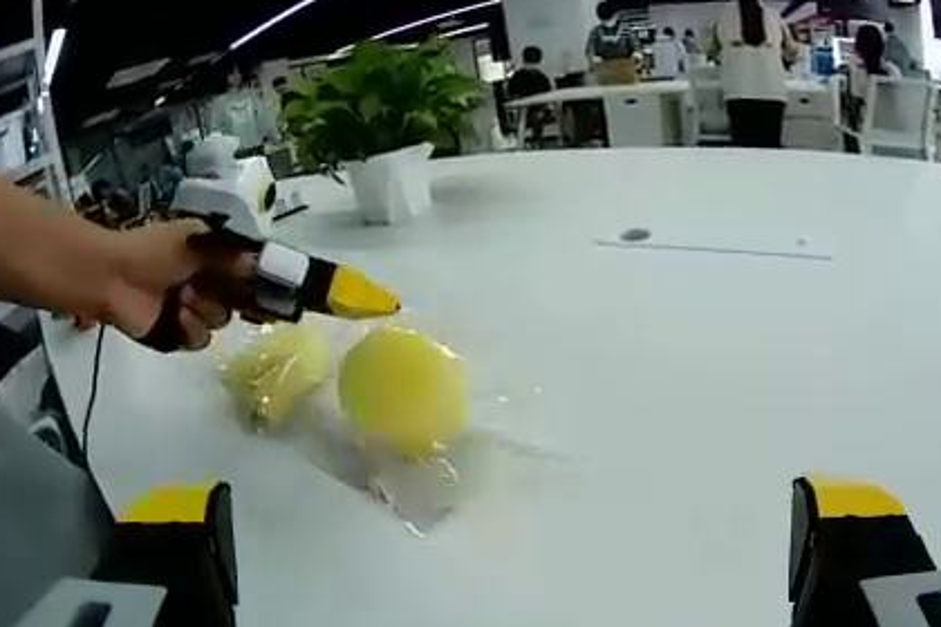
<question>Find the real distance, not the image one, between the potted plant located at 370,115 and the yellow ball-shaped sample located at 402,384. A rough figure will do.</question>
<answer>That's roughly 0.50 meters.</answer>
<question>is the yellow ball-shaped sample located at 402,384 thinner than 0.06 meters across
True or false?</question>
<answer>False</answer>
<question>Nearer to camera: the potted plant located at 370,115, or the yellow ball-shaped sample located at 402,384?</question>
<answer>Should be the yellow ball-shaped sample.</answer>
